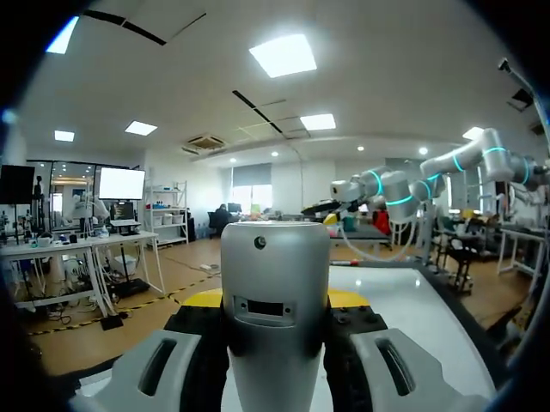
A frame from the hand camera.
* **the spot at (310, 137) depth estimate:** 151.2in
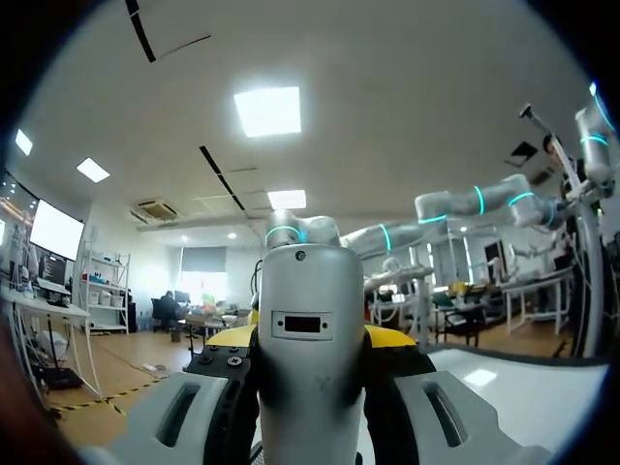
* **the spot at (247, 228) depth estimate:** 166.6in
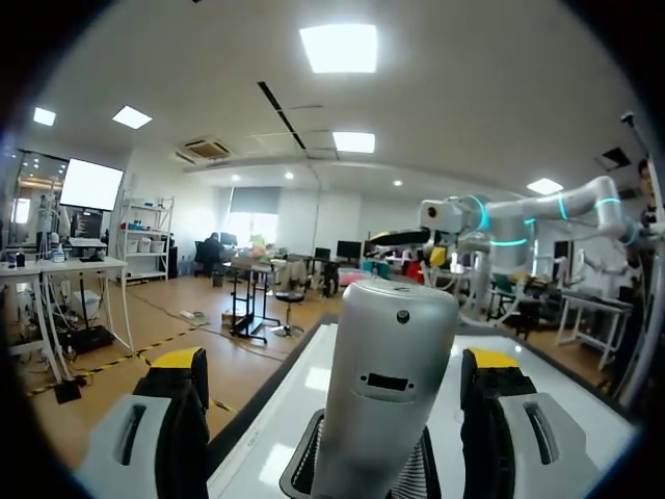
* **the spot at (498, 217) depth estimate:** 16.1in
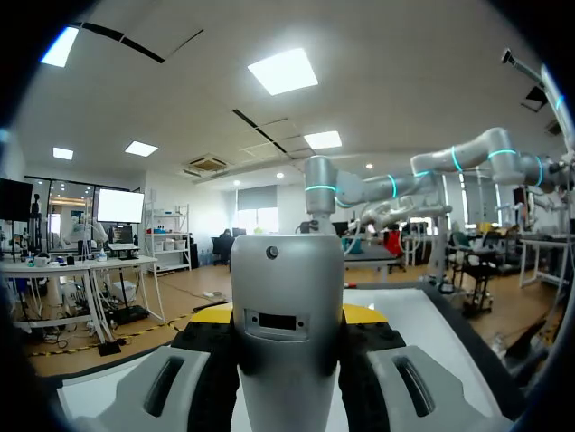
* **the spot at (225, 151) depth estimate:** 141.2in
